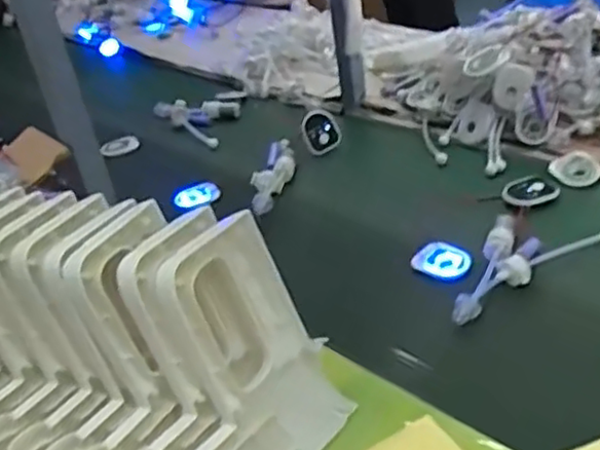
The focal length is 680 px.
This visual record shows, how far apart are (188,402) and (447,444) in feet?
0.623

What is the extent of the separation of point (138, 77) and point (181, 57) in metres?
0.126

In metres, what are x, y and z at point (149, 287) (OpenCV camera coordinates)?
(-0.104, 0.043, 0.476)

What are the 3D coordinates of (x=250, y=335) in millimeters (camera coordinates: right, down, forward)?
(-38, 85, 525)

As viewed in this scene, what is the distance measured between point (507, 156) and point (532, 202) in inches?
3.95

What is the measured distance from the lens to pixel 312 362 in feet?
1.718

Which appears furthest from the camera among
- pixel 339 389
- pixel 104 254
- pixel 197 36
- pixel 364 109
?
pixel 197 36

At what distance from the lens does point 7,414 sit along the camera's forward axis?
20.89 inches

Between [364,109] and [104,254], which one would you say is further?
[364,109]

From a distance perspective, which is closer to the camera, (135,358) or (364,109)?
(135,358)

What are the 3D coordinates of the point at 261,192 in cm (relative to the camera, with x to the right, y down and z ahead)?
(-4.7, -4.0, 84.2)

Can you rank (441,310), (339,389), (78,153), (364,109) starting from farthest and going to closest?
1. (364,109)
2. (78,153)
3. (441,310)
4. (339,389)

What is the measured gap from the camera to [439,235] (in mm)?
753

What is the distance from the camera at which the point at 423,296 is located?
66.7 cm

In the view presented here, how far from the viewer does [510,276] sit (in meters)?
0.654

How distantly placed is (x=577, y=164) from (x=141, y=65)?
953 millimetres

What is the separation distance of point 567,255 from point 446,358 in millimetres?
183

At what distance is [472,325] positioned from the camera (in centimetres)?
63.4

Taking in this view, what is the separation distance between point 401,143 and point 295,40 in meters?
0.378

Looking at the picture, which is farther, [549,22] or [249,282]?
[549,22]

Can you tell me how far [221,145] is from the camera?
1.038m

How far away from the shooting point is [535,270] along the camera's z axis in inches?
26.35

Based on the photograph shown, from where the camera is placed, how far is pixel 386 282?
67.7 centimetres
